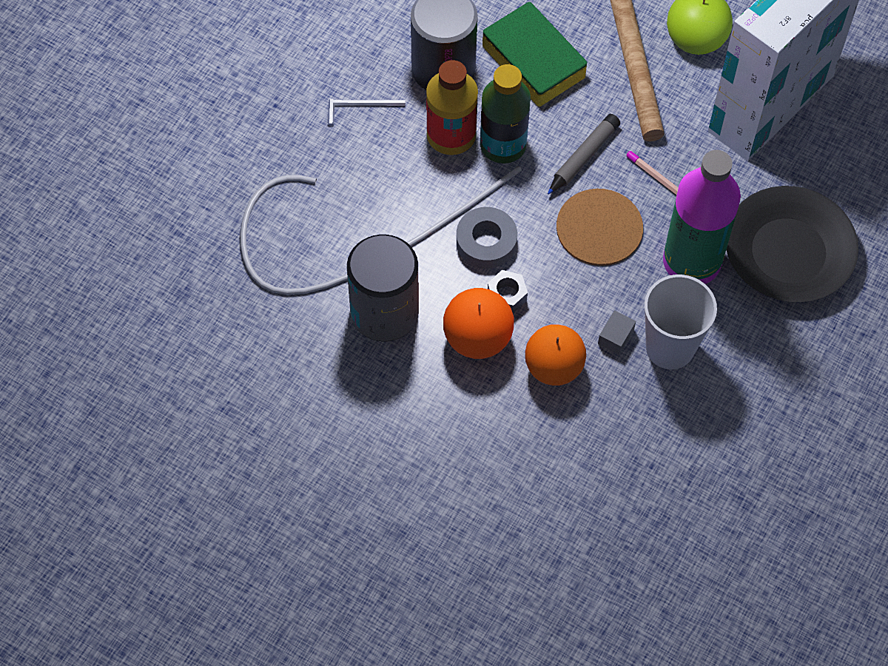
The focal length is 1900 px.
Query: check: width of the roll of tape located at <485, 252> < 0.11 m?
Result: Yep
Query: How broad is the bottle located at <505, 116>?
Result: 0.05 m
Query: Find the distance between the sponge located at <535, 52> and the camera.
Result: 2.17 m
